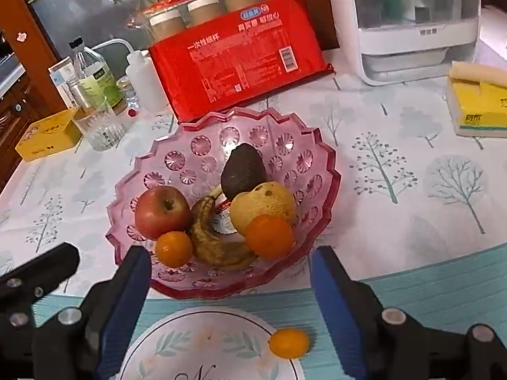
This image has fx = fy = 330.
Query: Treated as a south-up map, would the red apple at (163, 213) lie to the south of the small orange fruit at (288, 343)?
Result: Yes.
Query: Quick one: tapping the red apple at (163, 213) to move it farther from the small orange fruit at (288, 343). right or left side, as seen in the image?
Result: Right.
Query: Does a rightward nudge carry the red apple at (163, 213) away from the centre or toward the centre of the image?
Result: Toward the centre.
